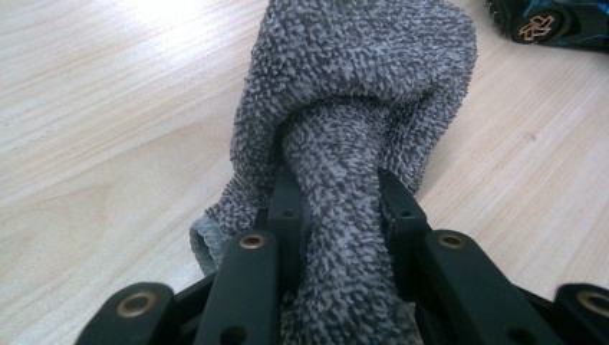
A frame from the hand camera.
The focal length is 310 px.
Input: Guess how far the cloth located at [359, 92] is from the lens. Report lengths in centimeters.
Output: 8.5 centimetres.
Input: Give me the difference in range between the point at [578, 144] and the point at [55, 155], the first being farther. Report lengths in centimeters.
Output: 2.8 centimetres.
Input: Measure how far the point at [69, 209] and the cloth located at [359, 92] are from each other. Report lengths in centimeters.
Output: 11.7 centimetres.
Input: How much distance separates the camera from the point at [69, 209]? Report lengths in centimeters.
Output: 11.9 centimetres.
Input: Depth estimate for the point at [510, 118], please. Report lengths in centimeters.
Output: 16.0 centimetres.
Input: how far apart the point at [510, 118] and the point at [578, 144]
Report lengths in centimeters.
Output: 3.5 centimetres.
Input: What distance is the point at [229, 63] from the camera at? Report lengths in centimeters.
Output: 16.1 centimetres.
